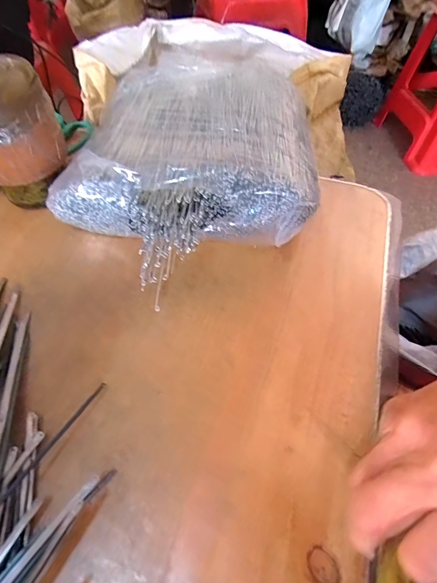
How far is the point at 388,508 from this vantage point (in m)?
0.152

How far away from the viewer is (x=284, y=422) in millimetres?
240

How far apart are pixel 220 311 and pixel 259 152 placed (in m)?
0.134

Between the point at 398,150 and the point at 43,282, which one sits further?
the point at 398,150

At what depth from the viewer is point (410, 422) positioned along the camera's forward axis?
162 millimetres

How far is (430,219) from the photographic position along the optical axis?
1.220m

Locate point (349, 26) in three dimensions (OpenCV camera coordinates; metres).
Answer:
(0.560, -1.130, 1.471)

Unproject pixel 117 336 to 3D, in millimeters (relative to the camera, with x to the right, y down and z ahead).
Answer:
(-80, 36, 274)

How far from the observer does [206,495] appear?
22.0 cm

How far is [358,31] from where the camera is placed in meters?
1.474

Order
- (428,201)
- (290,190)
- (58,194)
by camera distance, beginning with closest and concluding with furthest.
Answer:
(290,190), (58,194), (428,201)

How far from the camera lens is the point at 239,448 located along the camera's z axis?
23.3 cm

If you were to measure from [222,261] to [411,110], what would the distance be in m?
1.464

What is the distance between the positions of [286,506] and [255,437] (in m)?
0.043

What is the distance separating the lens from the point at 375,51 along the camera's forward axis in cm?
156.3

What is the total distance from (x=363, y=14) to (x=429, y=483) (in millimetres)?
1823

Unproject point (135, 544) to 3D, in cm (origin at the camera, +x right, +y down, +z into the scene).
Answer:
(-4.9, 15.0, 20.4)

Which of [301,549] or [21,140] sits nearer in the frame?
[301,549]

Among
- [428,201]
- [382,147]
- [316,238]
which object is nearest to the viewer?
[316,238]

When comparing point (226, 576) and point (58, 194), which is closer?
point (226, 576)

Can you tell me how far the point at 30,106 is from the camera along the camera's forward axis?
28.3 cm

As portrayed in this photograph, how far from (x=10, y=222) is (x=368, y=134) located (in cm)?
154.2
